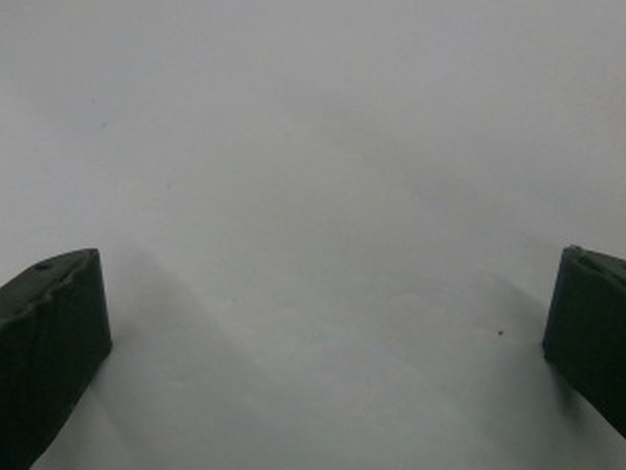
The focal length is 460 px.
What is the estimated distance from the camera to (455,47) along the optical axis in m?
0.142

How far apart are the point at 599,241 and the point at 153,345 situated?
108mm

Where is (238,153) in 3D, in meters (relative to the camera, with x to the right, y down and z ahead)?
(-0.020, -0.021, 0.118)

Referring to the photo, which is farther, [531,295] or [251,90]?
[251,90]

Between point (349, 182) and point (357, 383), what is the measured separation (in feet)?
0.161

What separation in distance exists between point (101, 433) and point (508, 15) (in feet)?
0.540

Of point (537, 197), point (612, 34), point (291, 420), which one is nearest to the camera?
point (291, 420)

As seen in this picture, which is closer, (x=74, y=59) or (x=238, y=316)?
(x=238, y=316)

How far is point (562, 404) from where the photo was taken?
0.097 m

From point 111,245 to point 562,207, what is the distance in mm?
111

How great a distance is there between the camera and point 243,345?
0.097 metres

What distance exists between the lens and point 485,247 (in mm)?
111

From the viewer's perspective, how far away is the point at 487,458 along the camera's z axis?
0.299 ft

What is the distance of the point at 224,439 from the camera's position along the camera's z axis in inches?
3.48

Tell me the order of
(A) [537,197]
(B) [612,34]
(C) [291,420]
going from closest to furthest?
(C) [291,420] < (A) [537,197] < (B) [612,34]

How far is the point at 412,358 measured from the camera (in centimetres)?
9.8

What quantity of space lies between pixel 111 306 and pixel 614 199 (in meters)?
0.126

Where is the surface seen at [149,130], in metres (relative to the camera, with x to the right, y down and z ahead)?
(-0.044, -0.028, 0.120)

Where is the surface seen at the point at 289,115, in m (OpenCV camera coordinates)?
(-0.007, -0.033, 0.124)

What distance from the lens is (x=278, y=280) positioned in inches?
4.07

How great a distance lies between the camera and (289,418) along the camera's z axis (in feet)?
0.298

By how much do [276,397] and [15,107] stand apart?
0.347 feet

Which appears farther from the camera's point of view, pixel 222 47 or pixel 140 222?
pixel 222 47
